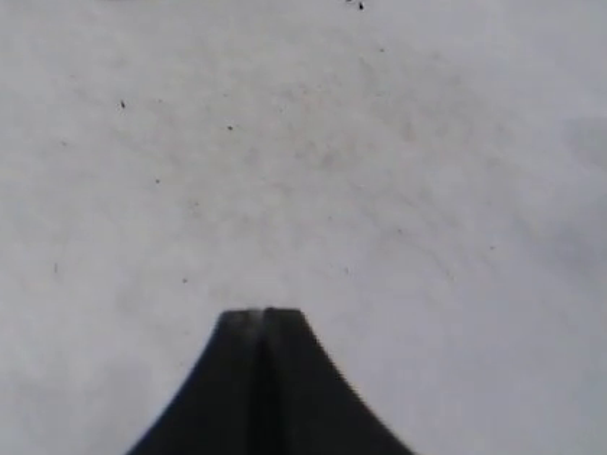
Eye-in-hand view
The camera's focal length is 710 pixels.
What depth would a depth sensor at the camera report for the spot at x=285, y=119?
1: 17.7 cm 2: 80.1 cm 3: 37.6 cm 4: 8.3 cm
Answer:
3
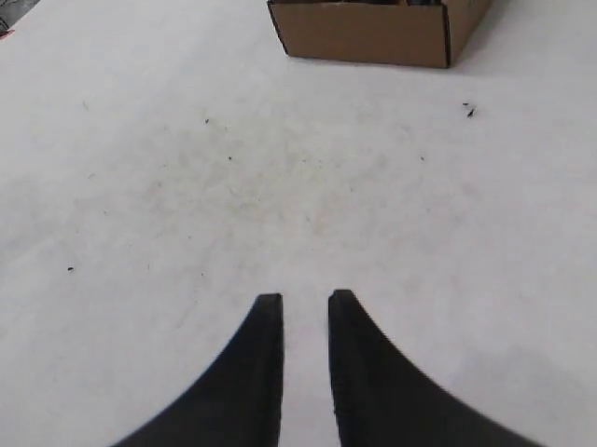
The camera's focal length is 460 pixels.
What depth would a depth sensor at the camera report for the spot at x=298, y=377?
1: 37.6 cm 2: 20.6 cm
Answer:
2
